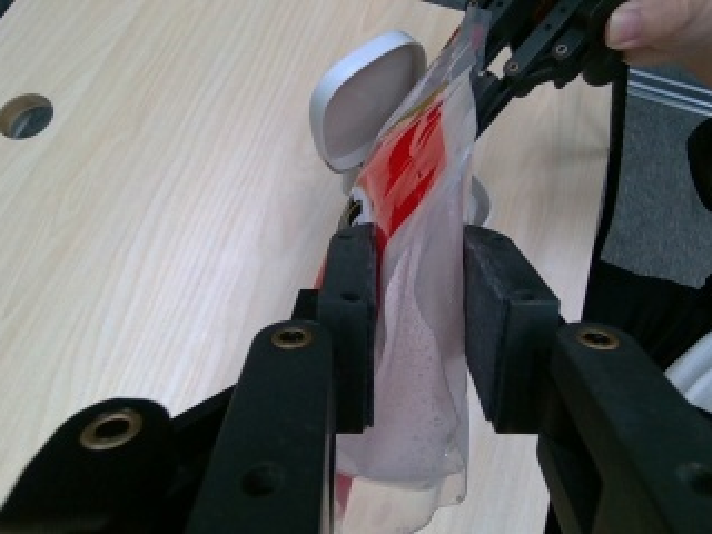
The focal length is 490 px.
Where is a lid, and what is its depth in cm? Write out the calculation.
Pixel: (366, 83)
Edge pixels: (320, 152), (401, 32)
Apparent size = √((401 − 320)² + (152 − 32)²) = 145 px
True size ≈ 7.4 cm
Depth = focal length × true size ÷ apparent size = 490 × 7.4 ÷ 145 = 25.0 cm
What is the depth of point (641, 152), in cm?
117.6
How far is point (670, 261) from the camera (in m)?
1.074
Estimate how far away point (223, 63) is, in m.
0.460
